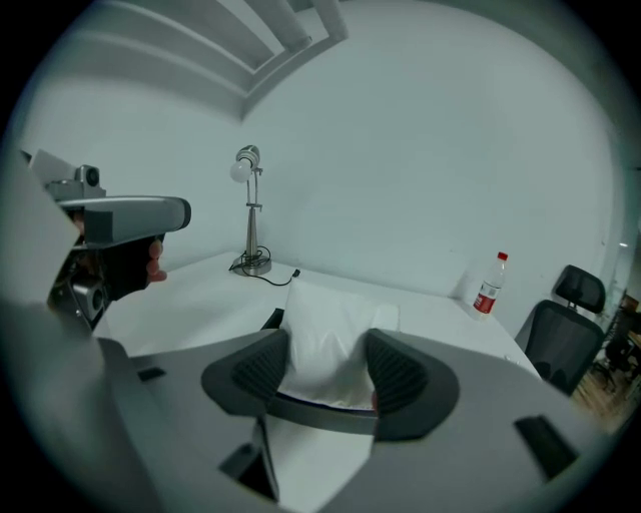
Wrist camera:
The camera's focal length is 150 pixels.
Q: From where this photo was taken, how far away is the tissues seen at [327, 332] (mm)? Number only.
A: 106
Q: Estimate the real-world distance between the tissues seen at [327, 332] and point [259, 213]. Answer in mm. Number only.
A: 675
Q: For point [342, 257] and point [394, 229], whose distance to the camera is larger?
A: point [342, 257]
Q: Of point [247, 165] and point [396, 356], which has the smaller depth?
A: point [396, 356]
